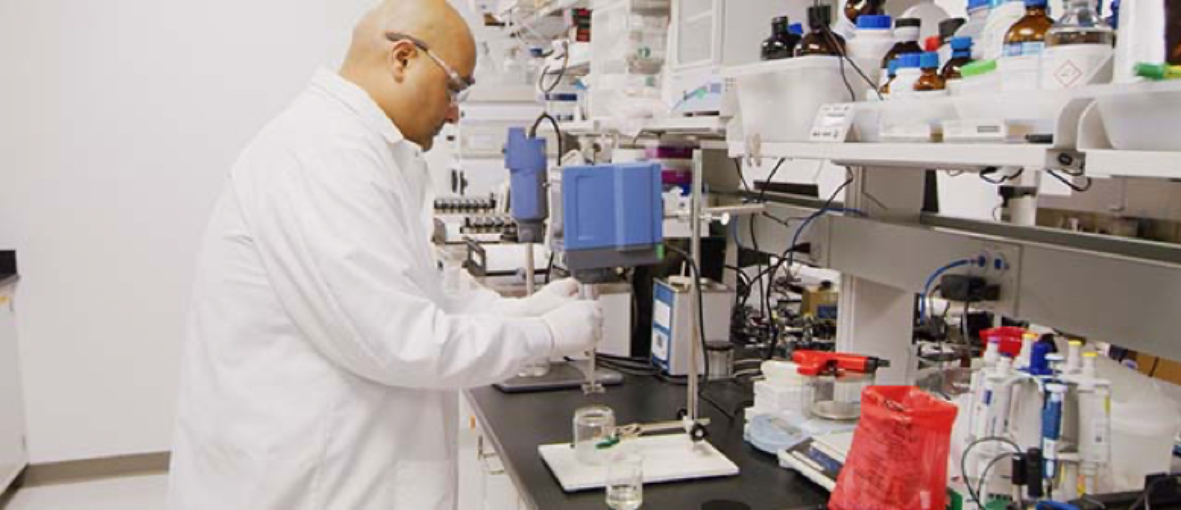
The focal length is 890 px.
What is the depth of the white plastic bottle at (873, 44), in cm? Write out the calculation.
Edge pixels: (873, 14), (873, 82)
Real size ≈ 11.3 cm
Apparent size = 82 − 14 = 68 px
Depth = focal length × real size / apparent size = 890 × 11.3 / 68 = 147.9 cm
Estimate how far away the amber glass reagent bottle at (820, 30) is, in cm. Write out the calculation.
Edge pixels: (820, 3), (820, 55)
Real size ≈ 9.0 cm
Apparent size = 55 − 3 = 52 px
Depth = focal length × real size / apparent size = 890 × 9.0 / 52 = 154.0 cm
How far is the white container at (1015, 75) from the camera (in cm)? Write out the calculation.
Edge pixels: (996, 72), (1039, 72)
Real size ≈ 5.3 cm
Apparent size = 1039 − 996 = 43 px
Depth = focal length × real size / apparent size = 890 × 5.3 / 43 = 109.7 cm
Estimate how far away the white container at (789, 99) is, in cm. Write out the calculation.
Edge pixels: (735, 103), (871, 87)
Real size ≈ 24.1 cm
Apparent size = √((871 − 735)² + (103 − 87)²) = 137 px
Depth = focal length × real size / apparent size = 890 × 24.1 / 137 = 156.6 cm
